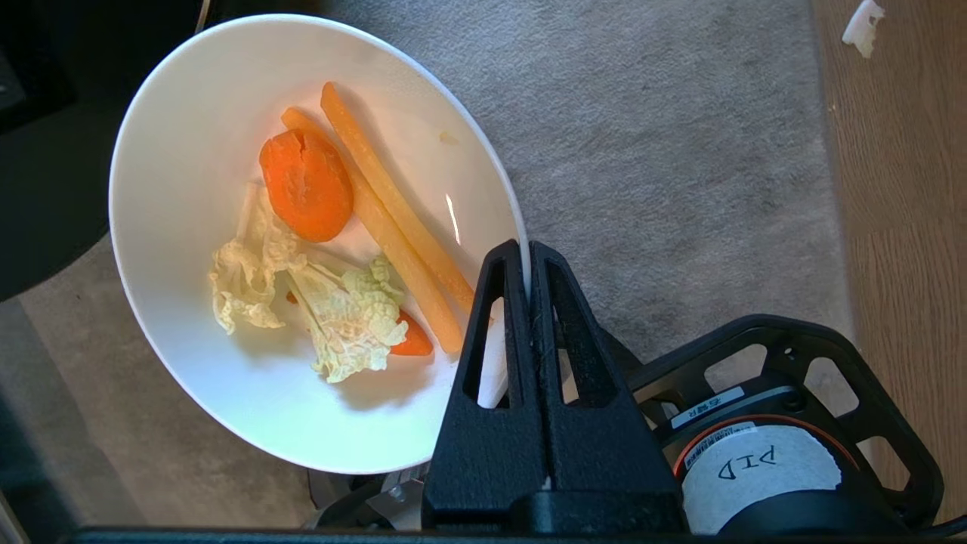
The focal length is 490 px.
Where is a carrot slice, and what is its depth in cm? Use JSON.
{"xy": [307, 185], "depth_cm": 14.9}
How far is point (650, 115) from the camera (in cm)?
69.6
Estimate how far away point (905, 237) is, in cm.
69.2
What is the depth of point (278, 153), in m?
0.149
